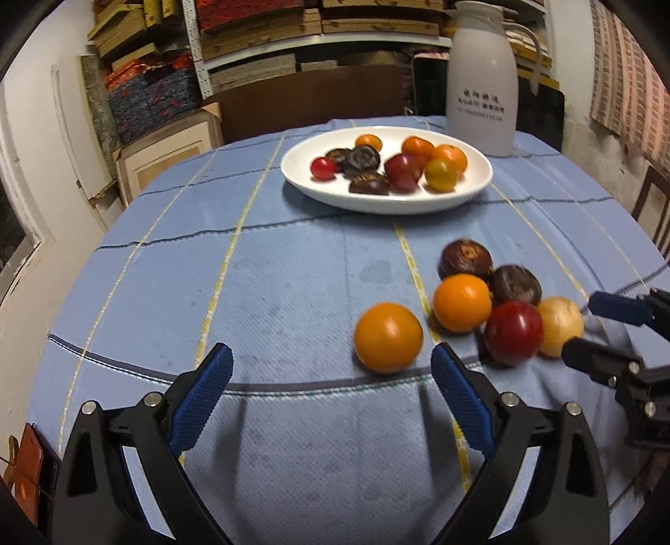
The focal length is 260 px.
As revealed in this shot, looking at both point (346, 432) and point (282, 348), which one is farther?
point (282, 348)

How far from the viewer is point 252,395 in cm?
13.4

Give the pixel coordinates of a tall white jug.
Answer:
[482,77]

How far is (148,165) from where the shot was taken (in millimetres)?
935

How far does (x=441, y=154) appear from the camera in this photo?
25.1 cm

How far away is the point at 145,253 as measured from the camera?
0.838ft

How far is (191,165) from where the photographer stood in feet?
1.541

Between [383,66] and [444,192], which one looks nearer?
[444,192]

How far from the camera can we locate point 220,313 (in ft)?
0.593

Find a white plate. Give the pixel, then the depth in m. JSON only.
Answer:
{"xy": [473, 190], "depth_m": 0.197}

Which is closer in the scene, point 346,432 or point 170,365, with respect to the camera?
point 346,432

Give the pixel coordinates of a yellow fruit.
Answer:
(560, 319)

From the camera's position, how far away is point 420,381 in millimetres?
130

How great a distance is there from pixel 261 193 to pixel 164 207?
0.584ft

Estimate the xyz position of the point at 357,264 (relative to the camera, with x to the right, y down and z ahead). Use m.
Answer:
(0.020, -0.009, 0.199)

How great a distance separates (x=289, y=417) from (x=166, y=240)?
25.5 centimetres

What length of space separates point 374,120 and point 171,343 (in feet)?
1.952

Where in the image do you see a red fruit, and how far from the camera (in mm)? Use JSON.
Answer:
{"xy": [514, 332], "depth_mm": 108}

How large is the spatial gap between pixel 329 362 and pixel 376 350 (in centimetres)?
3.8

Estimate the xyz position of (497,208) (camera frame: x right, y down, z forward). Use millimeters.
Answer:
(185, -75, 237)

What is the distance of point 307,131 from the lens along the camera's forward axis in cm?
49.9
